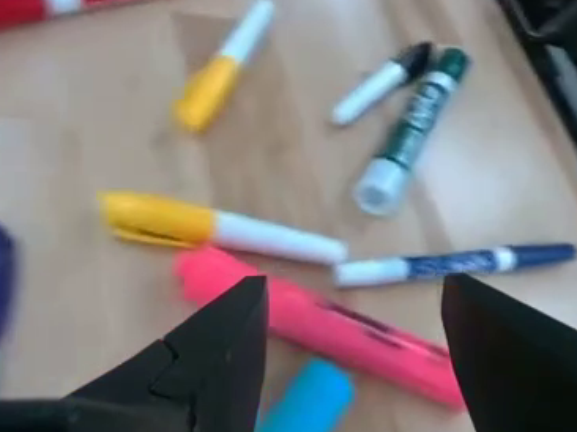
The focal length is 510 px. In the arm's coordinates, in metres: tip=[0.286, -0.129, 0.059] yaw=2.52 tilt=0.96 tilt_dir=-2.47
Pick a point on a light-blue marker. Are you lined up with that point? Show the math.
Light-blue marker: at (297, 428)
Where the gripper would land, going straight down: (264, 380)
Error right in the image ≈ 0.007 m
Error up in the image ≈ -0.016 m
Image right, in the arm's axes = (cos(yaw), sin(yaw)) = (cos(2.52), sin(2.52)) = (-0.813, 0.582)
Image up, in the arm's axes = (-sin(yaw), cos(yaw)) = (-0.582, -0.813)
Move = error right × image right + error up × image up = 0.007 × (-0.813, 0.582) + (-0.016) × (-0.582, -0.813) = (0.004, 0.017) m
New position = tip + move = (0.286, -0.129) + (0.004, 0.017) = (0.290, -0.112) m
Distance to move = √(0.004² + 0.017²) = 0.017 m
Lined up (within 0.02 m)? 0.017 < 0.02, so yes
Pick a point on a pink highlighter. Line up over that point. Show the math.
Pink highlighter: at (342, 328)
Where the gripper would land, going straight down: (264, 380)
Error right in the image ≈ 0.022 m
Error up in the image ≈ 0.016 m
Image right, in the arm's axes = (cos(yaw), sin(yaw)) = (cos(2.52), sin(2.52)) = (-0.813, 0.582)
Image up, in the arm's axes = (-sin(yaw), cos(yaw)) = (-0.582, -0.813)
Move = error right × image right + error up × image up = 0.022 × (-0.813, 0.582) + 0.016 × (-0.582, -0.813) = (-0.027, 0.000) m
New position = tip + move = (0.286, -0.129) + (-0.027, 0.000) = (0.259, -0.129) m
Distance to move = √((-0.027)² + 0.000²) = 0.027 m
Already lined up (within 0.02 m)? 0.027 ≥ 0.02, so no
